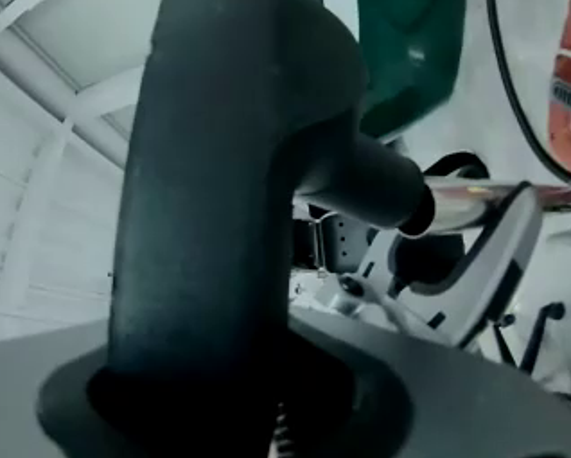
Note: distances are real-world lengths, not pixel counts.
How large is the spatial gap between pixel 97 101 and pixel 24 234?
1.16 m

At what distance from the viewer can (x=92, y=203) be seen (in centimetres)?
217.4

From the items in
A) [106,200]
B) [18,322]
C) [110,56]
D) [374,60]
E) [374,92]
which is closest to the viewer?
[374,60]

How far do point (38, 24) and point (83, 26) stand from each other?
35.0 centimetres

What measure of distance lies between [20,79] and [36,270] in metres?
1.47

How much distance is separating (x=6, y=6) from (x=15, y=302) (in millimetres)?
1949

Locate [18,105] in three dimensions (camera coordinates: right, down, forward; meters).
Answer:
(-1.898, -0.798, 1.216)

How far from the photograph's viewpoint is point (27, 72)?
1156 millimetres

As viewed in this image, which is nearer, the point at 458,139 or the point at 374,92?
the point at 374,92

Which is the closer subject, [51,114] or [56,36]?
[56,36]

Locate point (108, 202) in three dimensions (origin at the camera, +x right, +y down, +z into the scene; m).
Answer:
(-1.796, -0.211, 2.399)

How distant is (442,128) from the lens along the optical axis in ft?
4.64

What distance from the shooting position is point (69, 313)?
72.28 inches

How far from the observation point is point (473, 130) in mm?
1135

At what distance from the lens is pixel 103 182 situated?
231.9 centimetres

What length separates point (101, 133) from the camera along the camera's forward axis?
1997mm

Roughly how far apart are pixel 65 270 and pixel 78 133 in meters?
1.23

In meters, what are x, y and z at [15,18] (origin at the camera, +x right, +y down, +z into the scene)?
(-1.635, -1.215, 0.805)

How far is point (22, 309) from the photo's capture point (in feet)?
4.20

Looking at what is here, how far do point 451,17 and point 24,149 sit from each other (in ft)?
9.21

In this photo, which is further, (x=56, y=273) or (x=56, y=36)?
(x=56, y=273)

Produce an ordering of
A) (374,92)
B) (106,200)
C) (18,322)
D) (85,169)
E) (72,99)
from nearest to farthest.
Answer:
(374,92)
(18,322)
(72,99)
(85,169)
(106,200)

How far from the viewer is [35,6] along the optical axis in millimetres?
855
